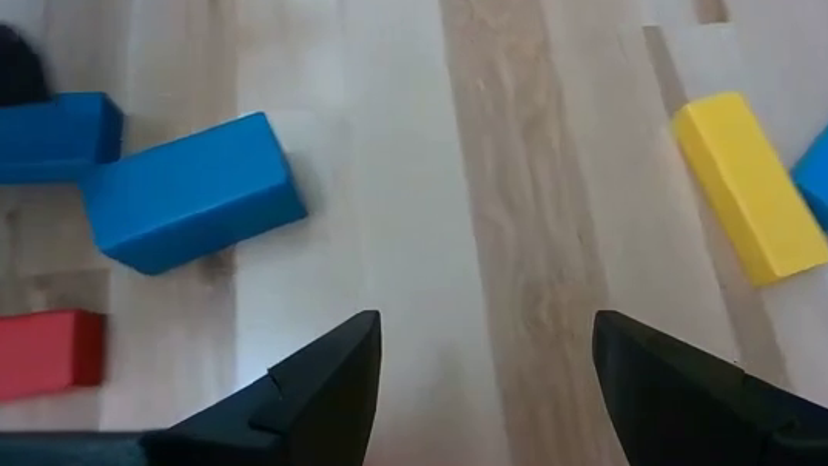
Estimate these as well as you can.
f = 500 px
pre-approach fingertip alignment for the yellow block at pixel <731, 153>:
0.099 metres right; 0.026 metres up.
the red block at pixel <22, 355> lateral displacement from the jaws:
0.138 metres left.
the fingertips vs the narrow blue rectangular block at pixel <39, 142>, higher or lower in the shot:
Lower.
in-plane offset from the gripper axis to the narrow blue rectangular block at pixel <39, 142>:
0.151 metres left; 0.032 metres up.
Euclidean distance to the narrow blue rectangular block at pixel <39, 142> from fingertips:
0.172 metres.
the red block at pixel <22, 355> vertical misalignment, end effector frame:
0.026 metres down.
